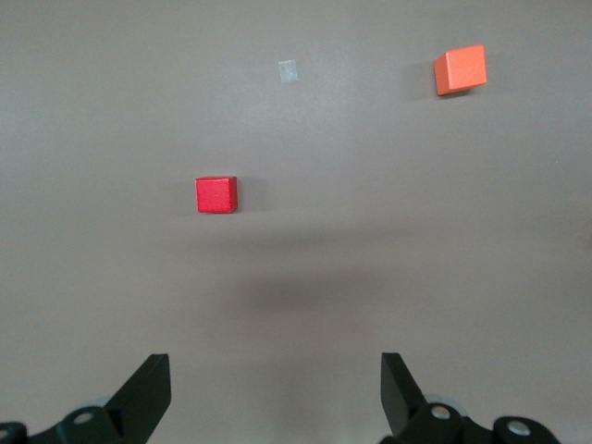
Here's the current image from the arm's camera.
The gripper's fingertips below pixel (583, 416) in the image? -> no
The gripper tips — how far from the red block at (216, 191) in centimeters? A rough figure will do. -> ~38 cm
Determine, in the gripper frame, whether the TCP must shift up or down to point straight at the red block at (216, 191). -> up
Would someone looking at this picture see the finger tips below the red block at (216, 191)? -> yes
